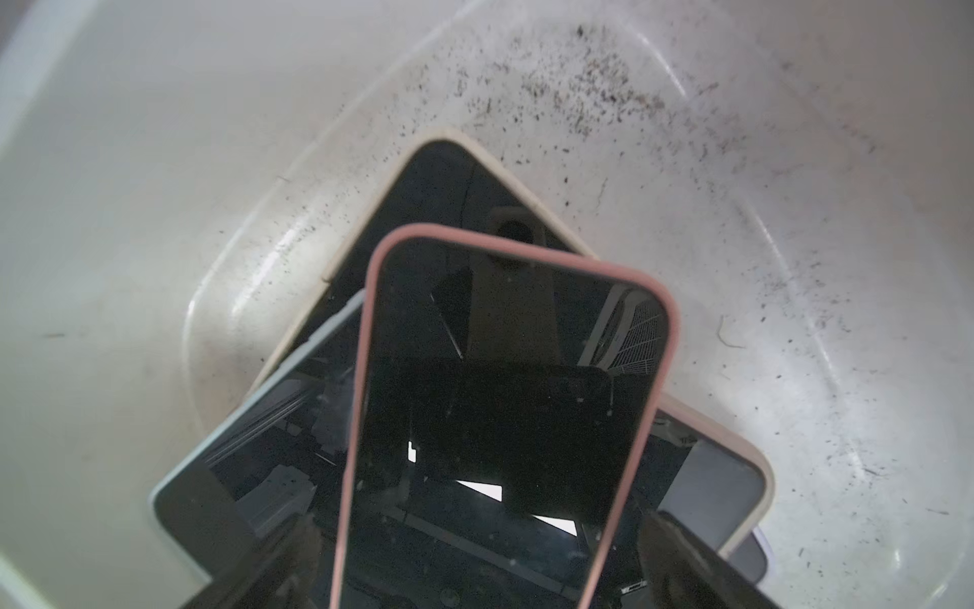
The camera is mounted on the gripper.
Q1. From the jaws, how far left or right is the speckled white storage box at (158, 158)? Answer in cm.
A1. That's 14.3 cm to the left.

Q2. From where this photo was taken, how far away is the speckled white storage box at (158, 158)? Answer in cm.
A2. Close to 14.9 cm.

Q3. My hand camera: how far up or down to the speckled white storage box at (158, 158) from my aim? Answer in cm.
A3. Moving 8.0 cm up aligns it.

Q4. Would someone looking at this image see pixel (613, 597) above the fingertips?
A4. No.

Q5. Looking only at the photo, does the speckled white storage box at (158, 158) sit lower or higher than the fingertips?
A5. The speckled white storage box at (158, 158) is higher in the photo.

